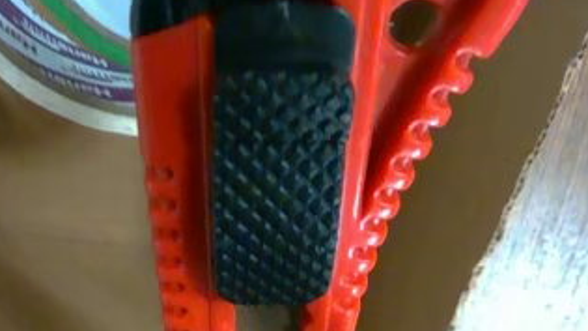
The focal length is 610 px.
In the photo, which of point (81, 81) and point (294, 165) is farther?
point (81, 81)

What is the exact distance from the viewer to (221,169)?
6.5 centimetres

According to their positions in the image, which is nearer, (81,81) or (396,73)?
(396,73)

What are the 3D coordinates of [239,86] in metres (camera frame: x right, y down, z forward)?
(-0.006, -0.008, 0.062)

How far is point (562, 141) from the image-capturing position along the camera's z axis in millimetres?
224

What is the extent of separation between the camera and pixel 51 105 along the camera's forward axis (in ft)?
0.42

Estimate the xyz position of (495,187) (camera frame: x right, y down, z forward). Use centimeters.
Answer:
(4.1, 0.5, 12.5)

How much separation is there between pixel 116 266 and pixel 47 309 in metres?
0.03

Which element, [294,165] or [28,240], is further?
[28,240]

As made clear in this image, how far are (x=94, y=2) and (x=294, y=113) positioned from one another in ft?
0.34

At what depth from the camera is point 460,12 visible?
6.9cm

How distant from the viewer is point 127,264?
0.737 feet

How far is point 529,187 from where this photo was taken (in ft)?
0.76

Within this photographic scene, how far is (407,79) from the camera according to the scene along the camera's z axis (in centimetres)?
7.0

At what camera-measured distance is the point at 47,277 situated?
0.21m

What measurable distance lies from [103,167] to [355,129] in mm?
169

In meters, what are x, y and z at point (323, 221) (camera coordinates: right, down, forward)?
(0.003, 0.006, 0.069)

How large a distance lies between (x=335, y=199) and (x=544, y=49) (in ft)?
0.22

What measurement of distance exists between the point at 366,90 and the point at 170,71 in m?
0.02

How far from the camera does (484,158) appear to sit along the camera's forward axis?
12.9 centimetres

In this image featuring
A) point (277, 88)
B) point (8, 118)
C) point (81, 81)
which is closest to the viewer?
point (277, 88)

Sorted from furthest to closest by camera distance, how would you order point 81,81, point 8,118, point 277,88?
point 8,118
point 81,81
point 277,88
